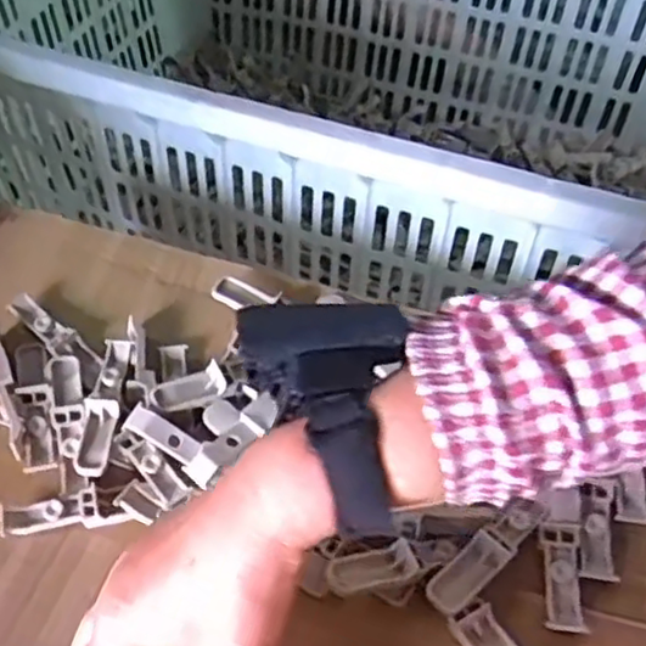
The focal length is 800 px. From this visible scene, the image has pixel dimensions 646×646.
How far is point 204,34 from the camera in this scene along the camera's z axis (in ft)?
3.88

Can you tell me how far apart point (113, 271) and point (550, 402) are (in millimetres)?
368

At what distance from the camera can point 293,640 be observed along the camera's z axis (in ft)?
1.38

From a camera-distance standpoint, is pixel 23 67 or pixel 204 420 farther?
pixel 23 67

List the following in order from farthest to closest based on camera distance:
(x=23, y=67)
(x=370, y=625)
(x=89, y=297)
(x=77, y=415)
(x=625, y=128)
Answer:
(x=625, y=128)
(x=23, y=67)
(x=89, y=297)
(x=77, y=415)
(x=370, y=625)

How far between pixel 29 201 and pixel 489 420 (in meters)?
0.69

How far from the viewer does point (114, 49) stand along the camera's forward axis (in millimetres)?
1077

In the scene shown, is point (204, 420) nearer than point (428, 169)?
Yes

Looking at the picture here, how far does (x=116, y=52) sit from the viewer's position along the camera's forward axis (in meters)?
1.08

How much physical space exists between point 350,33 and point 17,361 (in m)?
0.76

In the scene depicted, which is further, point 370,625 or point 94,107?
point 94,107

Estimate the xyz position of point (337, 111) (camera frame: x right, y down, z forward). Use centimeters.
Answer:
(1.5, -29.7, 116.0)

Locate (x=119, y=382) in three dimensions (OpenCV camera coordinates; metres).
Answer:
(-0.132, 0.039, 0.502)

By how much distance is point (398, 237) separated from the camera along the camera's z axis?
66.6 centimetres

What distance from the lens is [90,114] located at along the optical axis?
0.69 m

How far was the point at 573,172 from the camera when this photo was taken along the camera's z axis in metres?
1.07

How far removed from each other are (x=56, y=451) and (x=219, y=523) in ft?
0.69

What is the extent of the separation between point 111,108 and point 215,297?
22.2 centimetres

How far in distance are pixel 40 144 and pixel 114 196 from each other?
3.43 inches

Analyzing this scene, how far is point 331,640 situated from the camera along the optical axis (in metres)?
0.42

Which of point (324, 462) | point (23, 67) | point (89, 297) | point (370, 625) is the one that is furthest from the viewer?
point (23, 67)

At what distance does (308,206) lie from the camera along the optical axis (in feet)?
2.23

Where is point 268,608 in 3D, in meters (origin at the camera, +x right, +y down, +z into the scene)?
(-0.022, 0.113, 0.308)
